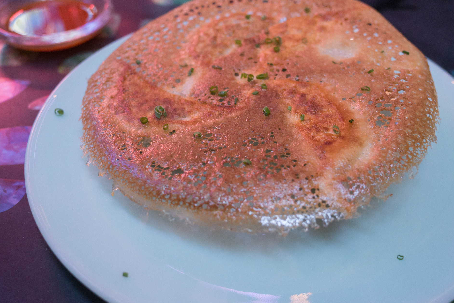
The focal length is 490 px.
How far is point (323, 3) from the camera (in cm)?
30.6
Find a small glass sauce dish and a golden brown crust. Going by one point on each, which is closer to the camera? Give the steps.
Small glass sauce dish: at (50, 16), depth ≈ 35.5 cm
Golden brown crust: at (238, 118), depth ≈ 23.9 cm
Comparison: 23.9 < 35.5
Answer: golden brown crust
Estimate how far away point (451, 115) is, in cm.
26.9
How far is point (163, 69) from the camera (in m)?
0.268
